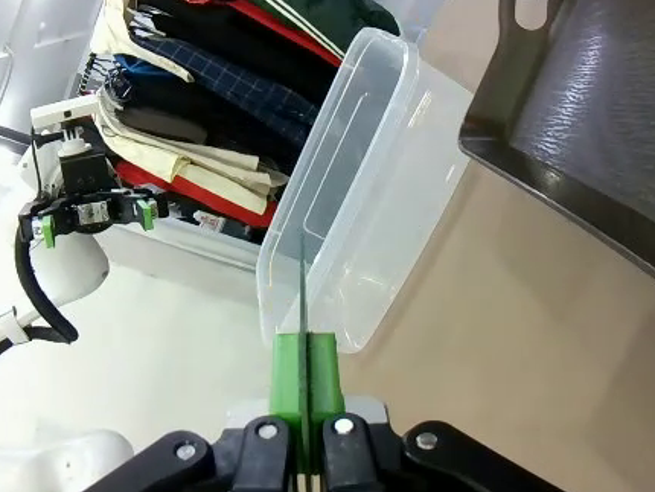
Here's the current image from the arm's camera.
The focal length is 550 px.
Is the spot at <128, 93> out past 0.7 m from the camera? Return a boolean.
True
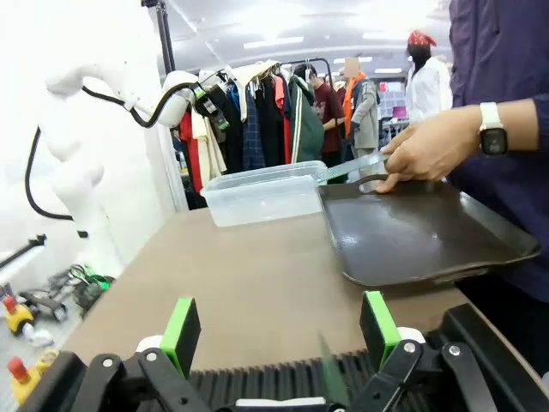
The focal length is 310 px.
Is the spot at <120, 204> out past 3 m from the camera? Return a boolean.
False
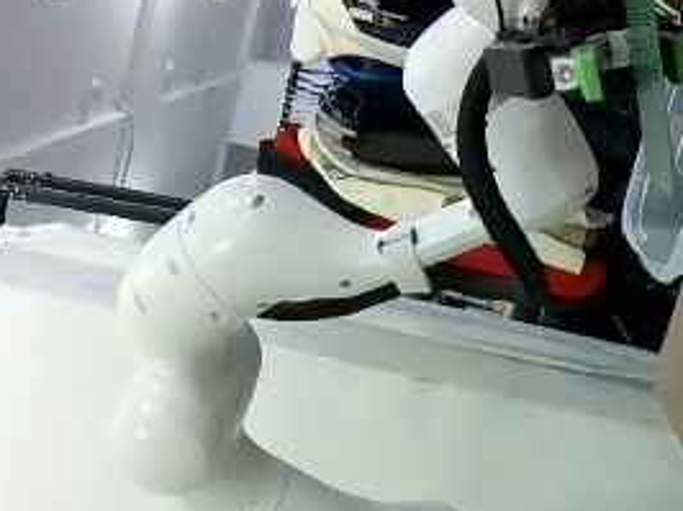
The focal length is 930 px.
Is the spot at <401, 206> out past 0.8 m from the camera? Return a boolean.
True
